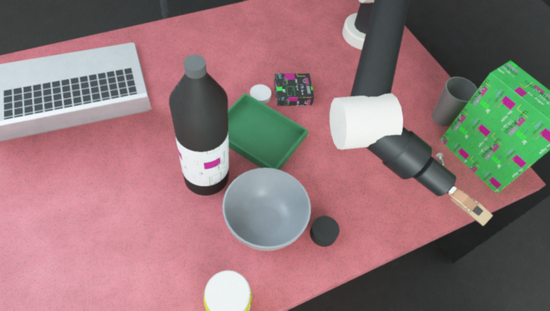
Give an estimate of the distance between the bottle at pixel (x=201, y=128) and the cap at pixel (x=261, y=93). Around 341 mm, point to point.
How far is the cap at pixel (x=261, y=93) from where the picture was taken? It's roughly 930 mm from the lens.
Report the depth value at the box at pixel (x=502, y=127). Roughly 770 mm.
In this picture, how far from the camera is the bottle at pixel (x=201, y=128)? 613 mm.
The tray at pixel (x=263, y=133) — depth? Looks like 884 mm.
I need to know which is nearer the camera, the surface at (x=126, y=111) or the surface at (x=190, y=45). It's the surface at (x=126, y=111).
Camera-to-surface at (x=412, y=70) range? 1031 mm.
Tell me how far it is between the box at pixel (x=502, y=127) and the tray at pixel (x=263, y=133). My estimate is 465 mm.
